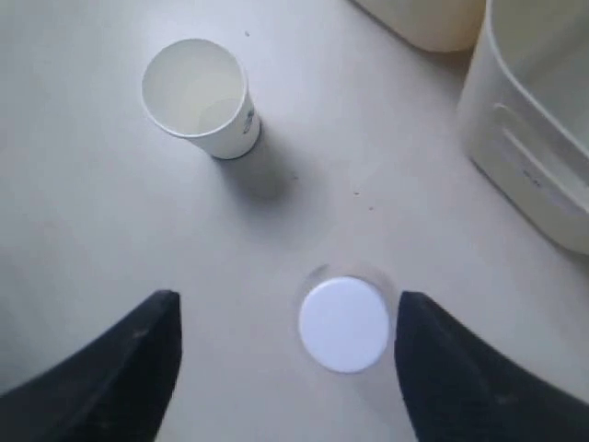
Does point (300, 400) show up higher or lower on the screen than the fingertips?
Lower.

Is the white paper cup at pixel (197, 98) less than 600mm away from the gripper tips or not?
Yes.

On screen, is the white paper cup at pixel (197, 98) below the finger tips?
No.

